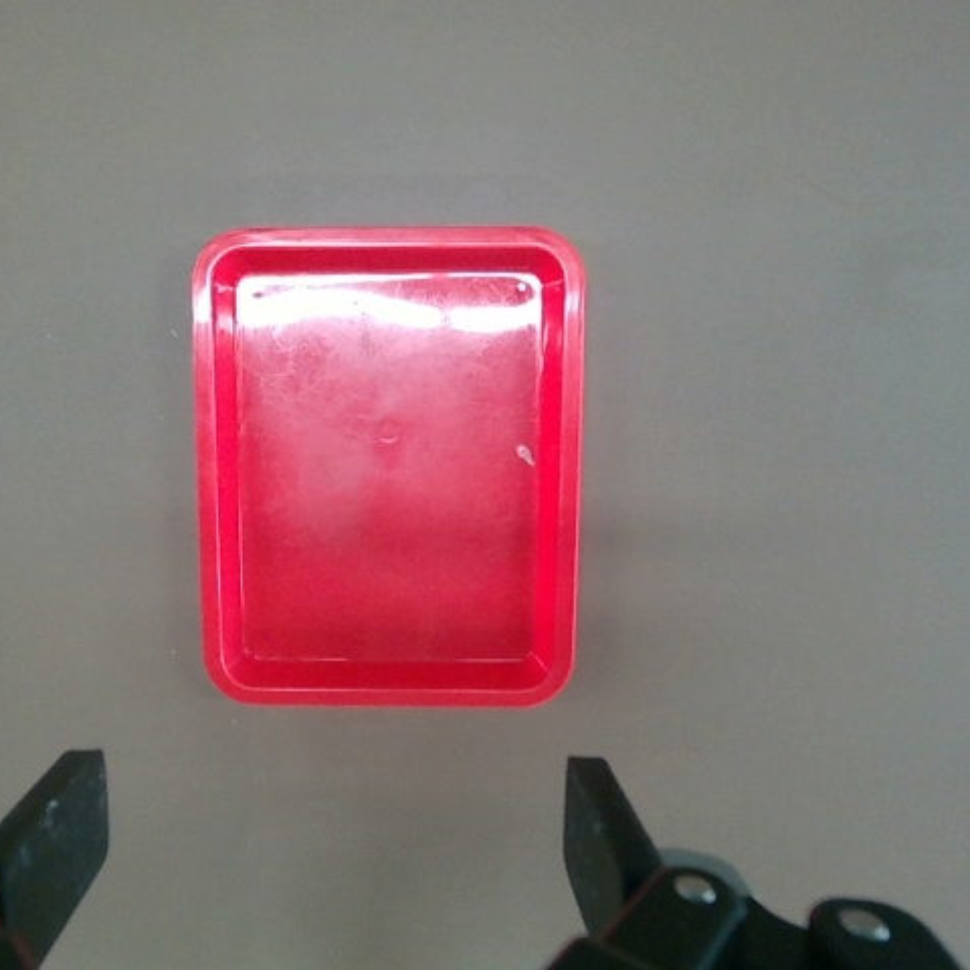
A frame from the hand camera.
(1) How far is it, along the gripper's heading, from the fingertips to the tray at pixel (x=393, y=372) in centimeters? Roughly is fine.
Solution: That'd be 41 cm.
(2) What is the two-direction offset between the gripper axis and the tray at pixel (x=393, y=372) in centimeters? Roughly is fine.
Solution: It needs 1 cm right and 10 cm up.
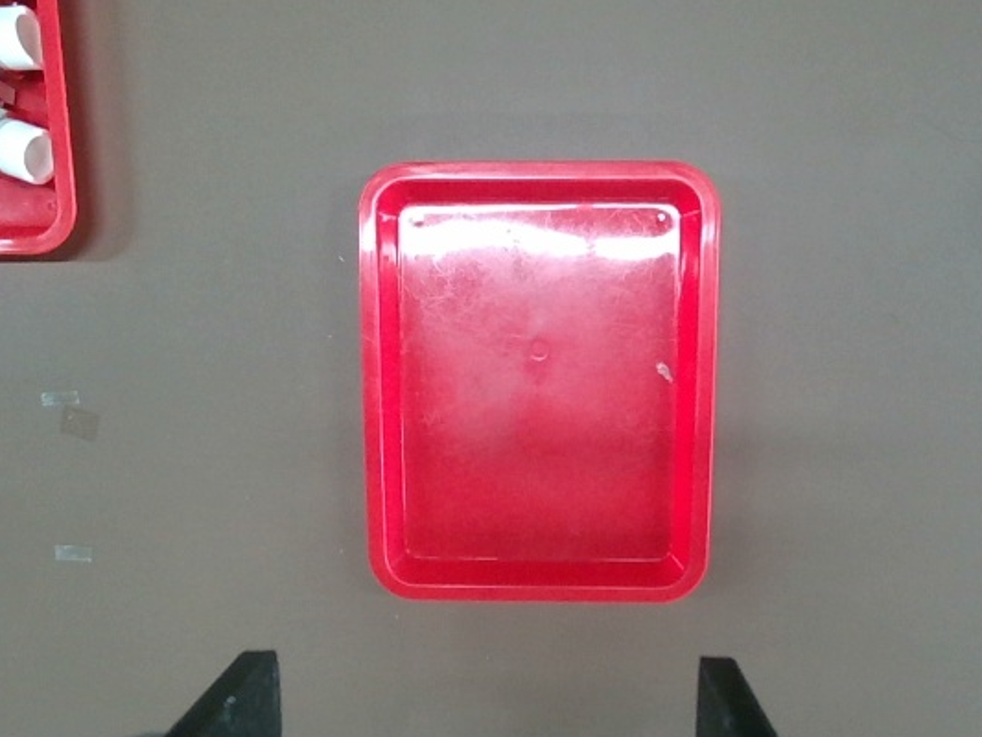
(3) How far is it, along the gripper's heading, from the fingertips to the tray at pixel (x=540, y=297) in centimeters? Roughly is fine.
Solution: That'd be 41 cm.
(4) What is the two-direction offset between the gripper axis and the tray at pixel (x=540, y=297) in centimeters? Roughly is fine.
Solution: It needs 1 cm right and 10 cm up.
